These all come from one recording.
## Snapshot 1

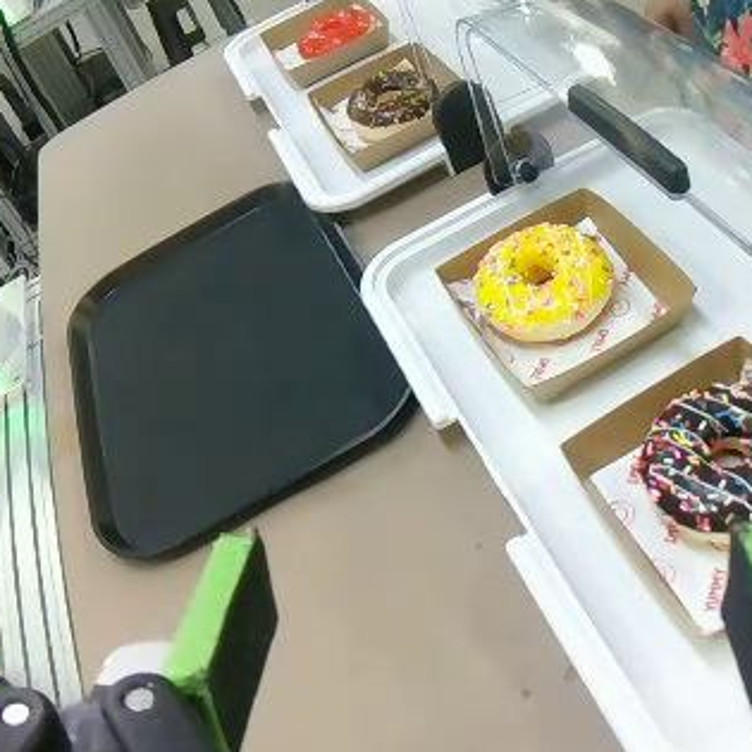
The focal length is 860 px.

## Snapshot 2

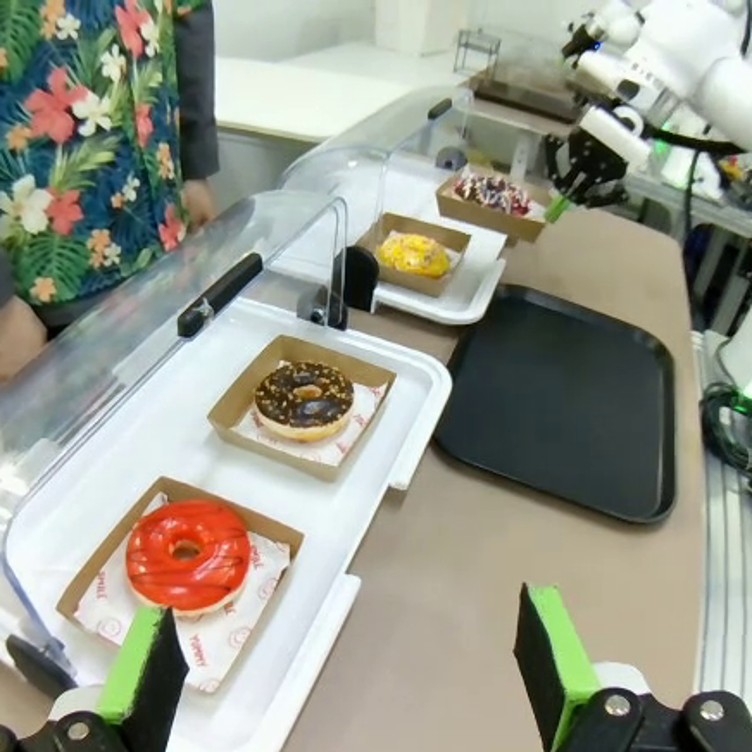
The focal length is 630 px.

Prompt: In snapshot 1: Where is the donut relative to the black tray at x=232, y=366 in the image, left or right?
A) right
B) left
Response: A)

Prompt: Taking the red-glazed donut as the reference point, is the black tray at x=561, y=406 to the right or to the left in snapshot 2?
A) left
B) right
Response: B)

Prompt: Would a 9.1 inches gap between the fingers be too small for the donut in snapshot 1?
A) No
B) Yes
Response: A)

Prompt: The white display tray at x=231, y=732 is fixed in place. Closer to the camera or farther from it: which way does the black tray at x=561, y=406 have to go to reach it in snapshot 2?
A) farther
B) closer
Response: B)

